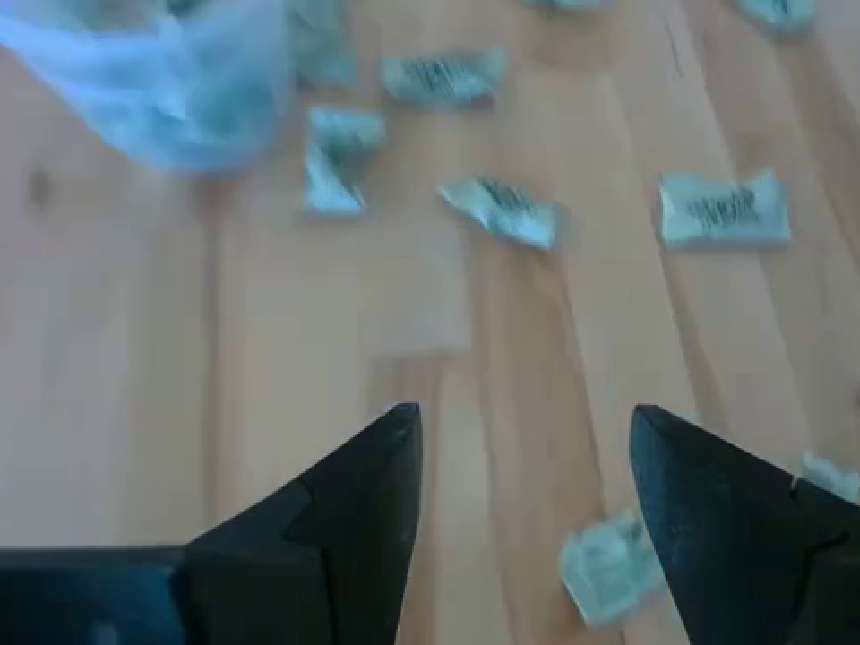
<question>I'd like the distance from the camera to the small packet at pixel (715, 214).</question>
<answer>roughly 26 cm</answer>
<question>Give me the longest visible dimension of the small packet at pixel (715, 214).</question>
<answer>roughly 6 cm</answer>
